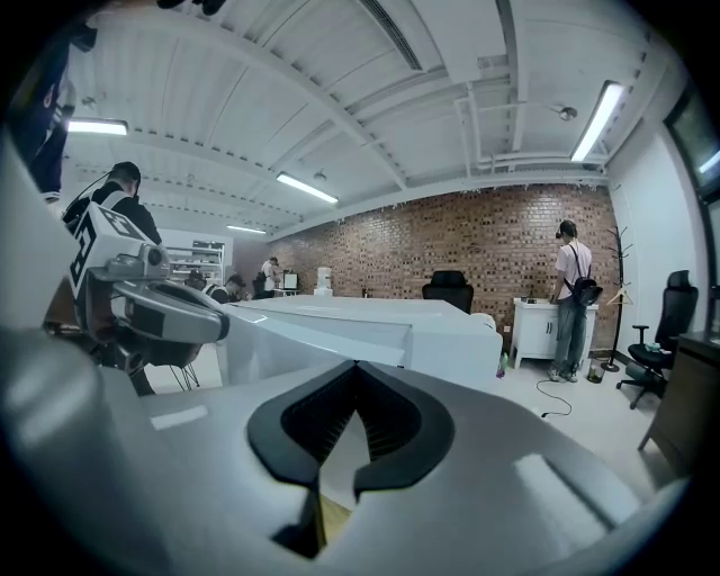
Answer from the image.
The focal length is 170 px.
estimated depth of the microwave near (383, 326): 19 cm
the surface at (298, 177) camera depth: 270 cm
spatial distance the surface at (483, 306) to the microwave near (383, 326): 260 cm
